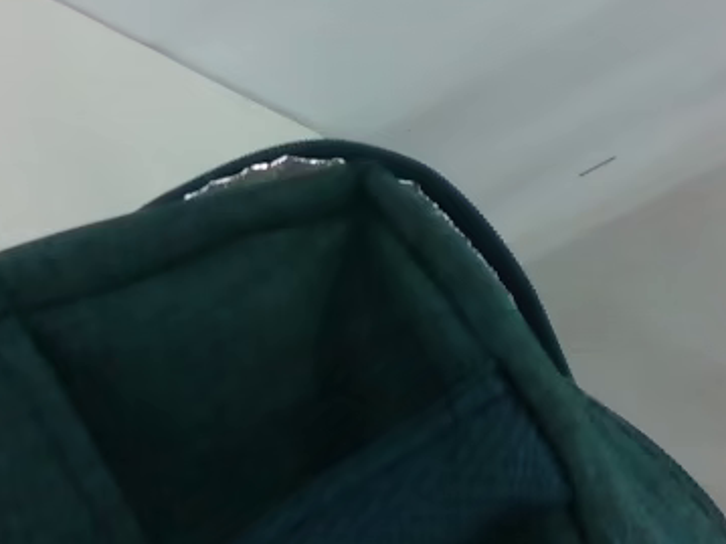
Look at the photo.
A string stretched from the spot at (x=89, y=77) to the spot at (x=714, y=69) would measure 25.8 inches.
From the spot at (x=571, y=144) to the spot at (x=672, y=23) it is 8.0 inches.
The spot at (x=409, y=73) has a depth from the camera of 32.1 inches.
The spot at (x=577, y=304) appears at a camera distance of 58.8 inches.
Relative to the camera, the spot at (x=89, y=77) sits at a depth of 23.1 inches.
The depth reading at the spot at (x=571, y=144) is 43.8 inches.
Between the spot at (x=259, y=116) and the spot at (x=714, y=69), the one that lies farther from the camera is the spot at (x=714, y=69).
